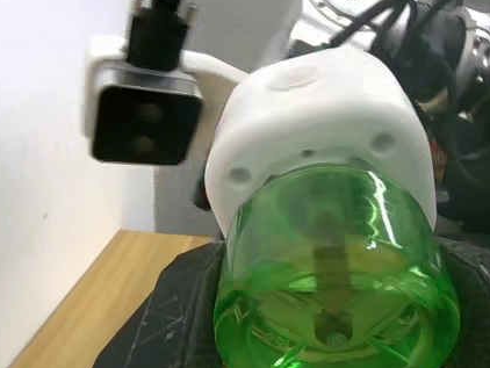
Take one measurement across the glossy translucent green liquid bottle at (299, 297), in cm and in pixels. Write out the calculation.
Actual span ≈ 4.1 cm
Edge pixels: (215, 326), (438, 251)
Span in pixels = √((438 − 215)² + (326 − 251)²) = 235 px
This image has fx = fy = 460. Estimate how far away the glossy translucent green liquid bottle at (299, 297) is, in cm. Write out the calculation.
Depth = focal length × actual span / span in pixels = 460 × 4.1 / 235 = 8.0 cm
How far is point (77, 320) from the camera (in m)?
0.43
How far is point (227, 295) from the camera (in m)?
0.07
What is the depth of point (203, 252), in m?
0.09
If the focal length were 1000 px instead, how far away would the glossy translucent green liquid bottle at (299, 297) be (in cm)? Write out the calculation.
Depth = focal length × actual span / span in pixels = 1000 × 4.1 / 235 = 17.4 cm
